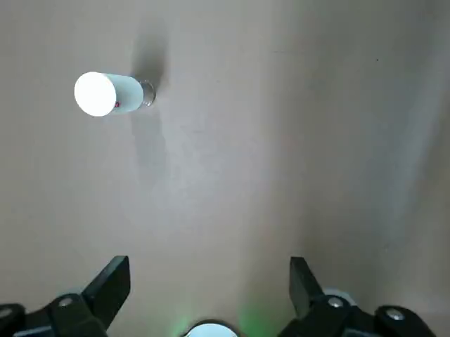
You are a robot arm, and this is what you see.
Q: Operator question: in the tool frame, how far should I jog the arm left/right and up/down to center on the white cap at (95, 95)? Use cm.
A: left by 17.5, up by 12.9
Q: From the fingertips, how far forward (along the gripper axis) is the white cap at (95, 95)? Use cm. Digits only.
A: 23.3
